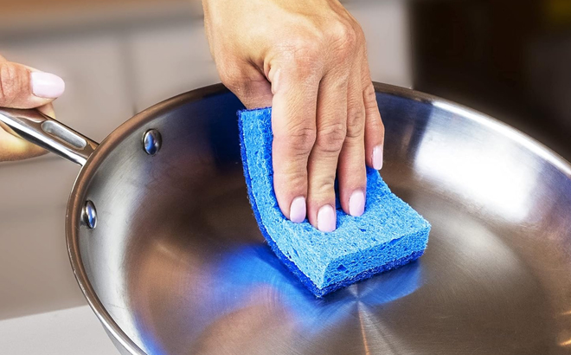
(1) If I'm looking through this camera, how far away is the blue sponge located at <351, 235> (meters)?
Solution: 0.519 m
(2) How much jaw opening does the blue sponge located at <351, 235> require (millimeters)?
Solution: 68 mm
